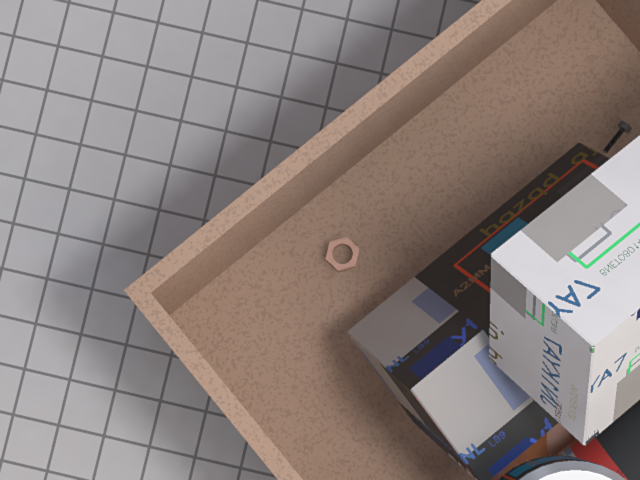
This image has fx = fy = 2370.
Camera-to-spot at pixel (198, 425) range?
4.1 feet.
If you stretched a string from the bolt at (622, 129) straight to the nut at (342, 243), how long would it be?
0.5 feet.
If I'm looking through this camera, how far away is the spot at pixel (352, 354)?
4.1 feet.
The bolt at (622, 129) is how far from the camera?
4.1 feet.
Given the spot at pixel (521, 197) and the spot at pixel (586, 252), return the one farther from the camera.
The spot at pixel (521, 197).
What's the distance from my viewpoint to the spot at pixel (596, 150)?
4.1 feet.
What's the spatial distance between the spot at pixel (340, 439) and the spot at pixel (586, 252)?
0.8 feet.
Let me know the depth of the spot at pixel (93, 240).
4.1 feet.
